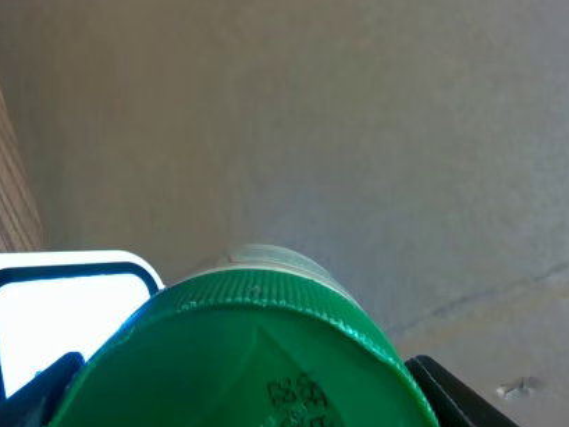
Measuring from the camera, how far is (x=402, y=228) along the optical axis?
0.811 feet

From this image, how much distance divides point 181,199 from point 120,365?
0.229 meters

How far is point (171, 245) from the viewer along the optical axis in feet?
0.944

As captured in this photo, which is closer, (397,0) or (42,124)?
(397,0)

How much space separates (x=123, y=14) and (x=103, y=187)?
0.419ft

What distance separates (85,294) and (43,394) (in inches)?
5.08

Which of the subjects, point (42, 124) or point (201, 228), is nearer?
point (201, 228)

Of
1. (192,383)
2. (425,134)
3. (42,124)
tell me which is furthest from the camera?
(42,124)

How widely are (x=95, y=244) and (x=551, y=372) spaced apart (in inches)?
10.88

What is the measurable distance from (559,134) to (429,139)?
6.1cm

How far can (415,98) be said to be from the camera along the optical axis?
0.253 m

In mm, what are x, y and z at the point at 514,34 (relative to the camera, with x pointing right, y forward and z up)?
(120, 242, 94)

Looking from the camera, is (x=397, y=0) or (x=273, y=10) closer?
(x=397, y=0)

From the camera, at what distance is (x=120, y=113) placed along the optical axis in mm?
312

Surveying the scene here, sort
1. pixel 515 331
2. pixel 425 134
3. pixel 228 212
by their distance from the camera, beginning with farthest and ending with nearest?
pixel 228 212
pixel 425 134
pixel 515 331

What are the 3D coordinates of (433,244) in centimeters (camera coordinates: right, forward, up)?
(7.8, 24.2, -1.6)

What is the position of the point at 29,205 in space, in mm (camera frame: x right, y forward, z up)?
(-171, 293, 6)

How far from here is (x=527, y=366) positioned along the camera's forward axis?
0.733 ft

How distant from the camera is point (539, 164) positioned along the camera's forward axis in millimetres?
231

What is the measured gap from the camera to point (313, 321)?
69 millimetres

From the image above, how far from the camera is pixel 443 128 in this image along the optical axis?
0.809ft

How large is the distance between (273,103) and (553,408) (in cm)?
21.7

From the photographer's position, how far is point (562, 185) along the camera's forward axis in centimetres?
22.7
